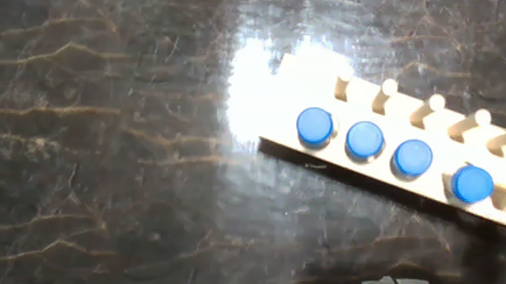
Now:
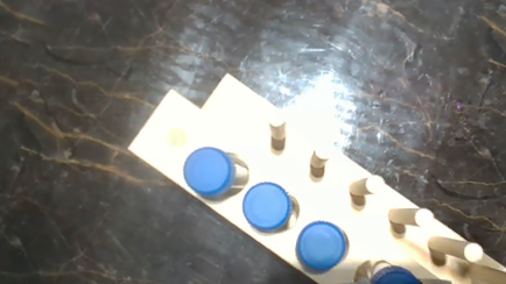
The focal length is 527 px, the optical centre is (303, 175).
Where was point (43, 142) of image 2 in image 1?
[155, 152]
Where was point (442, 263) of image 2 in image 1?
[502, 156]
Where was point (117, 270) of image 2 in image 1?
[241, 237]
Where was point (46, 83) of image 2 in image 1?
[142, 104]
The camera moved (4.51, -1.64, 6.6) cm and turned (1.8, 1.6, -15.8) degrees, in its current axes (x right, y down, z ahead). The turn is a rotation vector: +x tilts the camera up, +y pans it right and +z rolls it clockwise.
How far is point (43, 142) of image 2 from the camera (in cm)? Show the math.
In image 1: (155, 152)
Lens distortion: small
With the camera's turn undone = (155, 152) rotated by (-1.8, -1.6, 15.8) degrees = (149, 127)
Parallax in x = 149 - 43 = 106 px
Pixels from centre = 149 - 303 = -154 px
Depth = (focal length * move right - pixels from centre * move ahead) / parallax = (527 * 4.51 - (-154) * 6.6) / 106 = (2376.77 - (-1016.4)) / 106 = 3393.17 / 106 = 32.0 cm
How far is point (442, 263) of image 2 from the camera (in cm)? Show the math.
In image 1: (502, 156)
Lens distortion: small
With the camera's turn undone = (502, 156) rotated by (-1.8, -1.6, 15.8) degrees = (481, 225)
Parallax in x = 481 - 442 = 39 px
Pixels from centre = 481 - 303 = 178 px
Depth = (focal length * move right - pixels from centre * move ahead) / parallax = (527 * 4.51 - 178 * 6.6) / 39 = (2376.77 - 1174.8) / 39 = 1201.97 / 39 = 30.8 cm
